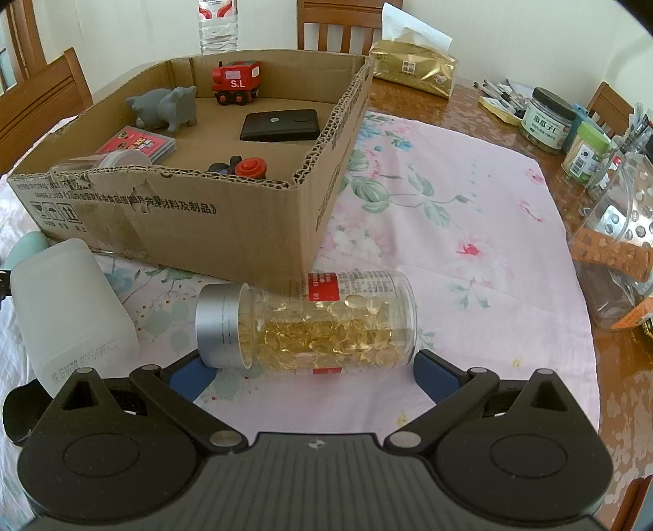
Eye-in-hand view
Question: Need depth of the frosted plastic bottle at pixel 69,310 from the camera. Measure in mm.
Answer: 109

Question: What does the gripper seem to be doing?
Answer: Reaching for the capsule bottle

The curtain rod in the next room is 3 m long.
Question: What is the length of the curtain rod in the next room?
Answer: The curtain rod is 3 m long.

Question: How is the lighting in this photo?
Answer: Bright, soft daylight

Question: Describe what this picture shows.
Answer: A black gripper reaches over a table with a floral cloth toward a clear bottle of golden capsules lying on its side, with a cardboard box of small items behind it.

